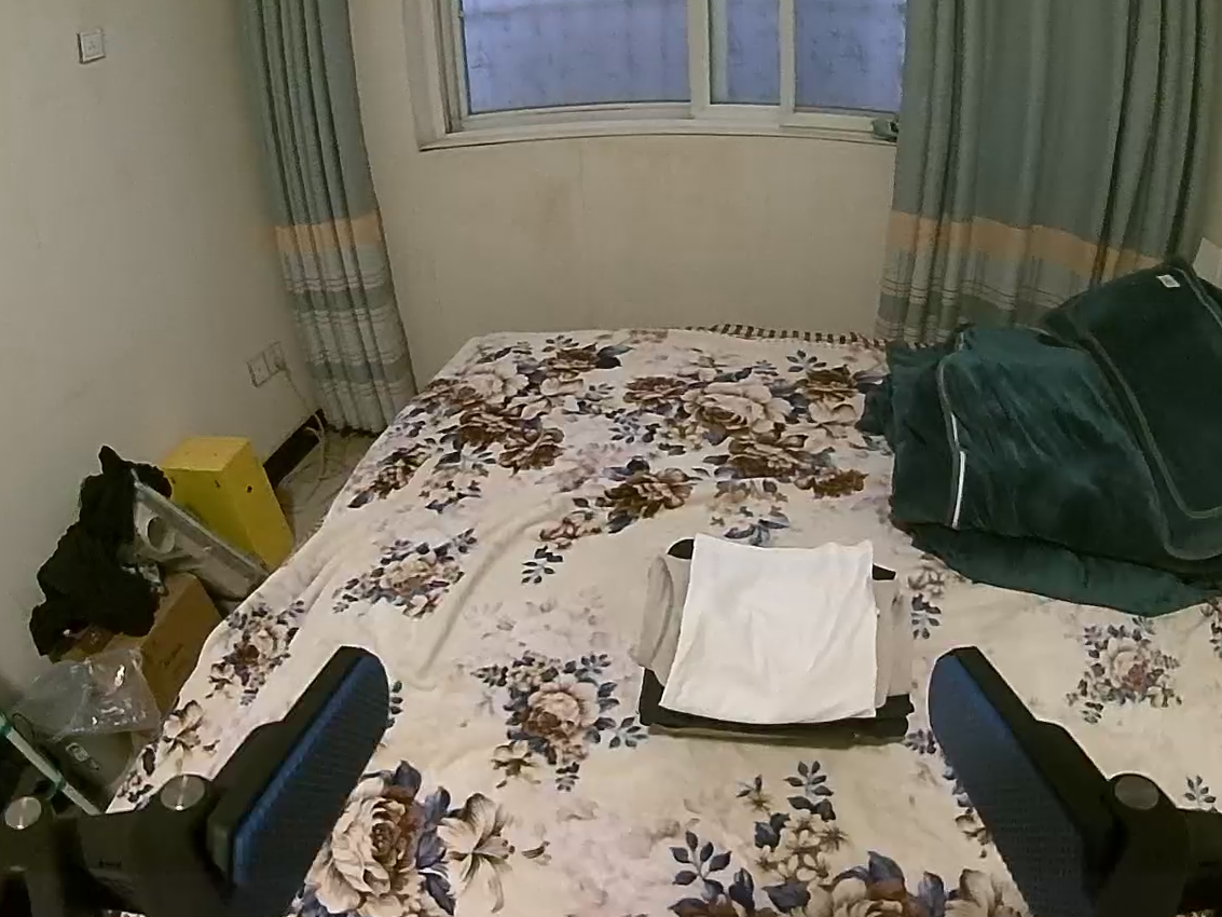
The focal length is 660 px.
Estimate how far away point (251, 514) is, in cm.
153.3
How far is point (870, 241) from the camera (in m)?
1.468
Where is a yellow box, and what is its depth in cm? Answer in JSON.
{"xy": [224, 487], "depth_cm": 143.0}
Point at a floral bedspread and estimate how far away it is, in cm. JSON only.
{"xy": [543, 891], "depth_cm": 58.3}
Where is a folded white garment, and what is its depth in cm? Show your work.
Pixel: (774, 629)
Endpoints: (681, 627), (875, 635)
Span in the image = sqrt((875 - 681)^2 + (635 - 627)^2) = 194 px
True span: about 20.6 cm
Depth = focal length * true span / span in the image = 660 * 20.6 / 194 = 70.1 cm
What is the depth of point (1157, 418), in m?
0.809
